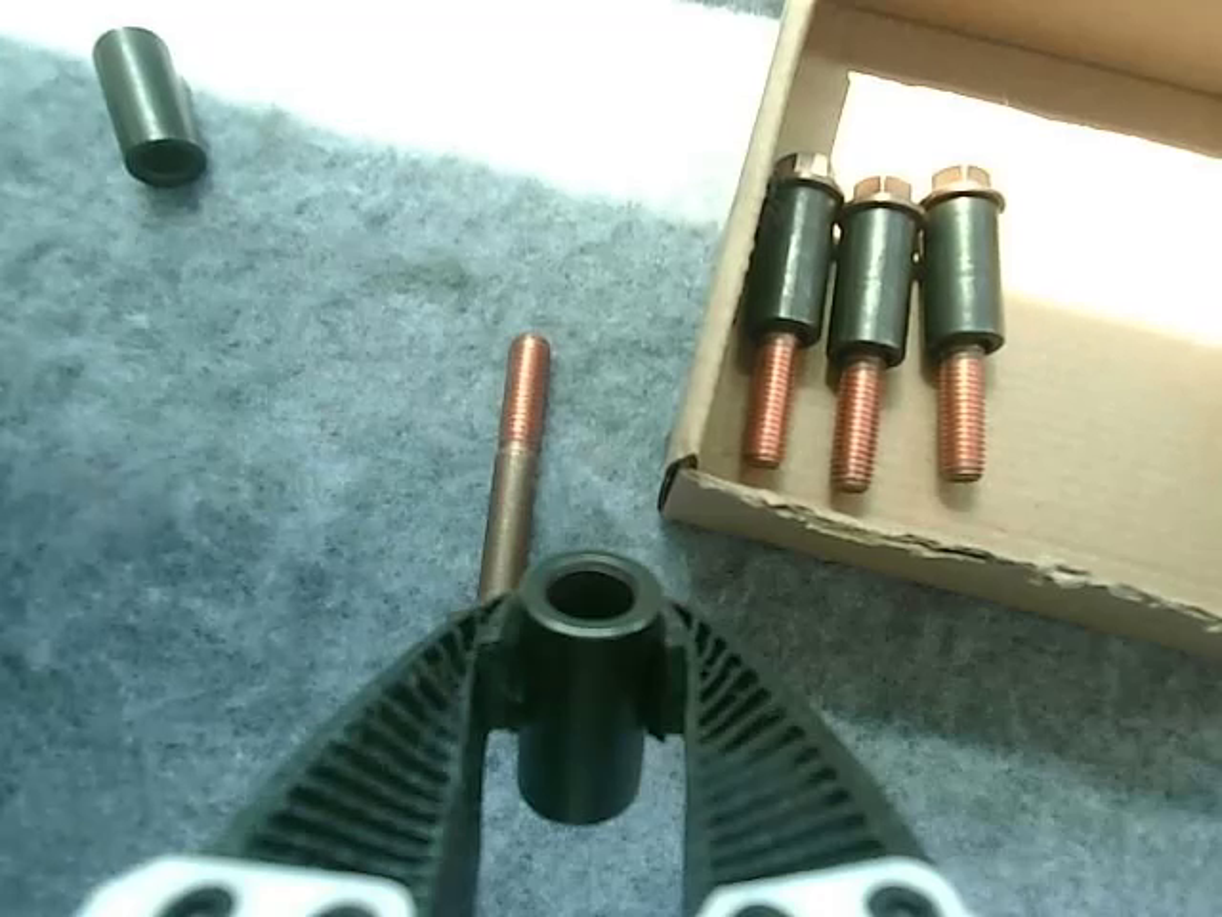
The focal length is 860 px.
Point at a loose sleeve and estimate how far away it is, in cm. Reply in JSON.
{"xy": [151, 106], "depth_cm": 20.1}
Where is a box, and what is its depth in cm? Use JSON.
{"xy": [1146, 440], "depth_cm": 20.8}
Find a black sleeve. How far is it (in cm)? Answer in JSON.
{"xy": [577, 690], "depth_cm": 11.3}
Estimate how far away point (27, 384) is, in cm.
19.7
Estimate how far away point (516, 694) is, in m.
0.117
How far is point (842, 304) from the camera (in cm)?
20.1
